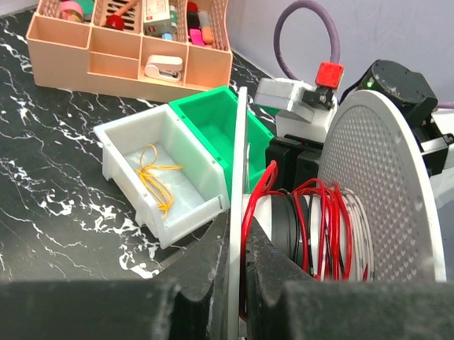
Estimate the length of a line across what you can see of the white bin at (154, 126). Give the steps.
Physical size ≈ 18.6 cm
Edge pixels: (124, 118), (201, 225)
Apparent size = √((201 - 124)² + (225 - 118)²) = 132 px
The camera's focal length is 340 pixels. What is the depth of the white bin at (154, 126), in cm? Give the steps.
Depth = focal length · physical size / apparent size = 340 · 18.6 / 132 = 47.9 cm
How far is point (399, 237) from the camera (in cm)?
12.5
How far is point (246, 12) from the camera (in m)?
0.77
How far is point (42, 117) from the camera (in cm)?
52.8
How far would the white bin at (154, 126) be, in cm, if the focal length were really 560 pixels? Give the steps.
Depth = focal length · physical size / apparent size = 560 · 18.6 / 132 = 78.9 cm
